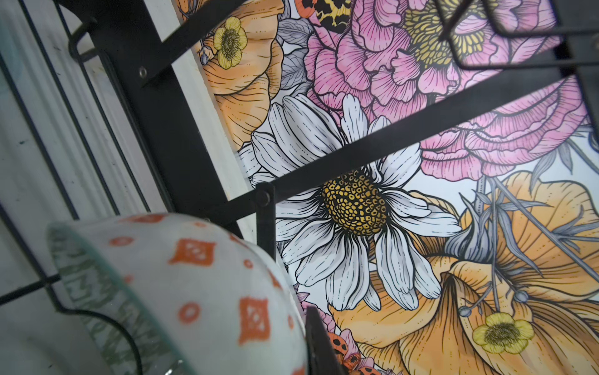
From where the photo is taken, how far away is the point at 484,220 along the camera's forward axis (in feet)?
0.860

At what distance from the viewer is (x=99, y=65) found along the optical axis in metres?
0.149

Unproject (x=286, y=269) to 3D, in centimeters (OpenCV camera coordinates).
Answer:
(-1.2, 11.3, 35.6)

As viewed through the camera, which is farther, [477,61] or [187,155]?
[477,61]

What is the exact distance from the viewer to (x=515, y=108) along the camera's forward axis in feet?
0.774

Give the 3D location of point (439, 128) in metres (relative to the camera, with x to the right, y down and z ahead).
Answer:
(0.063, -0.028, 0.091)

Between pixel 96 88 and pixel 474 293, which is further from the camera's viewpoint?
pixel 474 293

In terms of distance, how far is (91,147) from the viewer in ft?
0.428

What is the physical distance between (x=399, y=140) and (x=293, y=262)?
287 mm

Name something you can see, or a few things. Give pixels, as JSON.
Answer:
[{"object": "grey-green bowl", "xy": [181, 279]}]

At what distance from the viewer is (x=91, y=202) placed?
0.120 meters

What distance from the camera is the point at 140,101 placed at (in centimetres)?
13.7

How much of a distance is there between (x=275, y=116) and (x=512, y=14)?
0.283m

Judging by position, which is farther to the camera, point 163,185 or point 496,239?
point 496,239

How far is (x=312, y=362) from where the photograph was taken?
63 mm

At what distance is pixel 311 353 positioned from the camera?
67 mm

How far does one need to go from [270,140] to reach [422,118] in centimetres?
25.4

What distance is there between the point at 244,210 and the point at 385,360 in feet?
1.184
